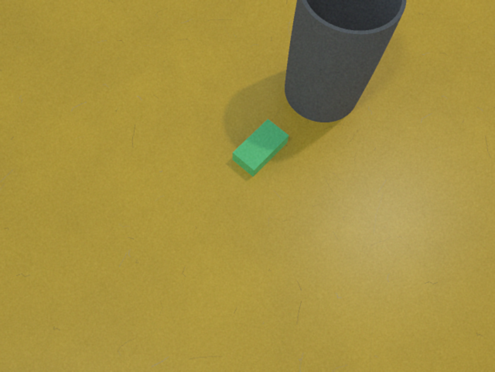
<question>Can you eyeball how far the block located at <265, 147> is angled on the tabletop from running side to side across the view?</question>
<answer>Approximately 48 degrees.</answer>
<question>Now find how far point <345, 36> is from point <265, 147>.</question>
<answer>Approximately 4 inches.</answer>
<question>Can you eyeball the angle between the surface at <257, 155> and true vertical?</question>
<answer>Approximately 90 degrees.</answer>
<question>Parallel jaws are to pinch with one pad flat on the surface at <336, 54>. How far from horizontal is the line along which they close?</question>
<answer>Approximately 1 degree.</answer>
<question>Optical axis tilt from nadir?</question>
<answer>Approximately 24 degrees.</answer>
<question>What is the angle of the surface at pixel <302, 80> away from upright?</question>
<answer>Approximately 2 degrees.</answer>
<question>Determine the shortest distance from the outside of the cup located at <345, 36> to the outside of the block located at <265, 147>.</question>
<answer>Approximately 1 inch.</answer>
